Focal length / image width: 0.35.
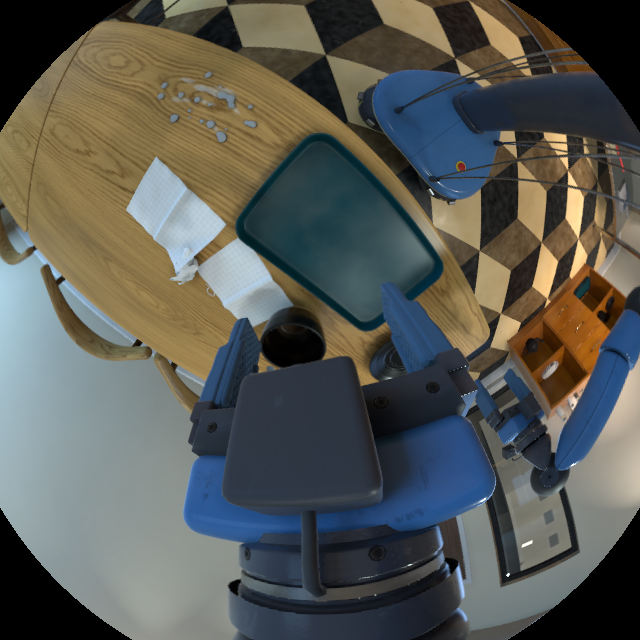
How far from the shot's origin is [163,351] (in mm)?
447

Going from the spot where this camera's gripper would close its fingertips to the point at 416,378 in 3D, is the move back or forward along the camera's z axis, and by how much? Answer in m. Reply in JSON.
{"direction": "back", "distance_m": 0.090}

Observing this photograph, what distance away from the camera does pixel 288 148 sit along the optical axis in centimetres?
22.8

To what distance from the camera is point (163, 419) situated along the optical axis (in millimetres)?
1186

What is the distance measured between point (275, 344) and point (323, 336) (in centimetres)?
10.2

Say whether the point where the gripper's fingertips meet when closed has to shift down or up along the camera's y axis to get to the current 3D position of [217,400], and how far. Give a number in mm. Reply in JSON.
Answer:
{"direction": "down", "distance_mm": 41}

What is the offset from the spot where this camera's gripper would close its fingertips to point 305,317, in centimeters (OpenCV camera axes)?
(-1.9, -0.1, 17.0)

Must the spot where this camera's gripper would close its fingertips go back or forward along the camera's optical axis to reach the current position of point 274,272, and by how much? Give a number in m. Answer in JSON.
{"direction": "forward", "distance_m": 0.183}

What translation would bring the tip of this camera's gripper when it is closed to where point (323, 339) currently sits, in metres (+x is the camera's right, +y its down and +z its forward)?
(0.007, 0.031, 0.171)

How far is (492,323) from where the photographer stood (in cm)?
141.4

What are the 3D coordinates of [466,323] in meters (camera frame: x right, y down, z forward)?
(0.321, 0.008, 0.417)

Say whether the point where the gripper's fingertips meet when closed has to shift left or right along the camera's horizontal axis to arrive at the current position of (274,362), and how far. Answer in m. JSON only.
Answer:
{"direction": "left", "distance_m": 0.074}

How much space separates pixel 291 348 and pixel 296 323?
10.5 centimetres

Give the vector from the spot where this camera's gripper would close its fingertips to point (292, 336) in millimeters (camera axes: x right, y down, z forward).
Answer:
(-48, 33, 251)

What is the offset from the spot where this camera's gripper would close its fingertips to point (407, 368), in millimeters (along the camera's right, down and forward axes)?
(50, 29, -45)

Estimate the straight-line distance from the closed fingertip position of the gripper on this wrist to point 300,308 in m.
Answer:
0.192

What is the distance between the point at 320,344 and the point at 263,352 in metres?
0.095

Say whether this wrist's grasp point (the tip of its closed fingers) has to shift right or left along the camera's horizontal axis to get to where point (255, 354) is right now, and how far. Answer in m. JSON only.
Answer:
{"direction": "left", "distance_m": 0.043}

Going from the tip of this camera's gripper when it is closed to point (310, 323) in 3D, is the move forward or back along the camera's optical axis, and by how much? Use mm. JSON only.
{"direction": "forward", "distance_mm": 164}

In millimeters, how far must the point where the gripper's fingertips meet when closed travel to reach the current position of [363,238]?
200
